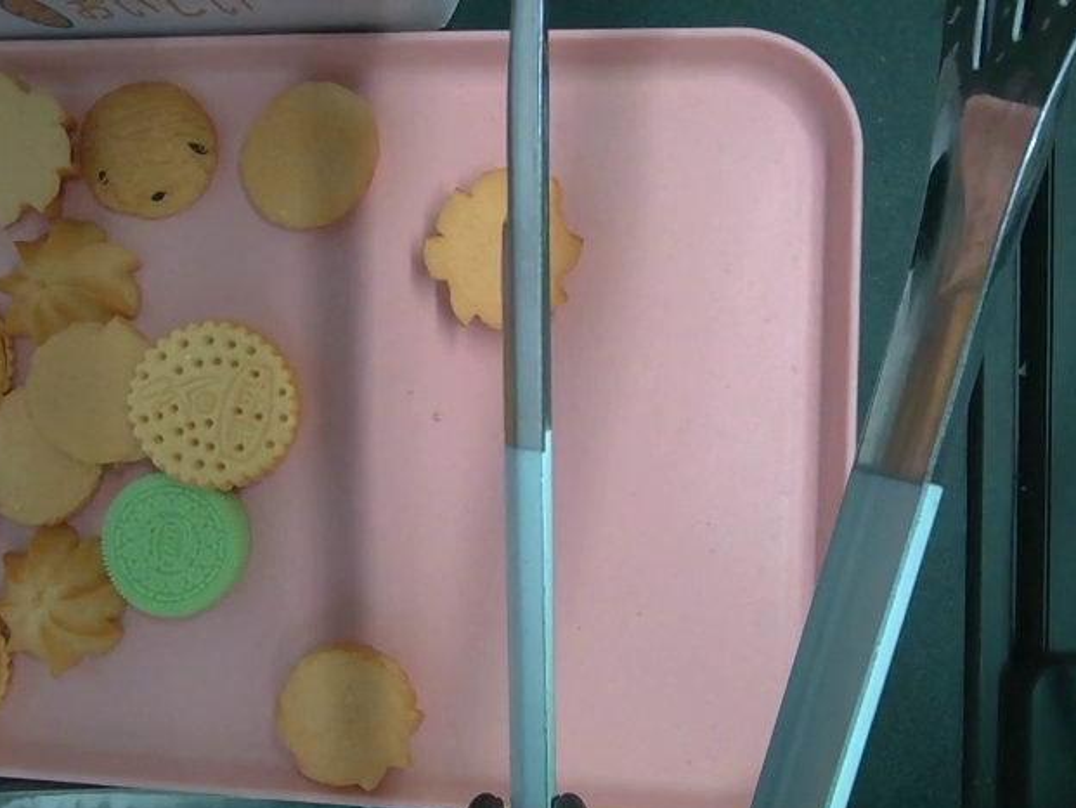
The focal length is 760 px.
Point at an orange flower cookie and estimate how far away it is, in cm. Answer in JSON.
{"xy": [68, 285], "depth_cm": 21.7}
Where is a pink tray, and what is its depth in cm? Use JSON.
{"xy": [706, 146], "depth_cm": 21.2}
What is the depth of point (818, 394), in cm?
20.9
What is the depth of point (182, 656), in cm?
22.5
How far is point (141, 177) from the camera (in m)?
0.221
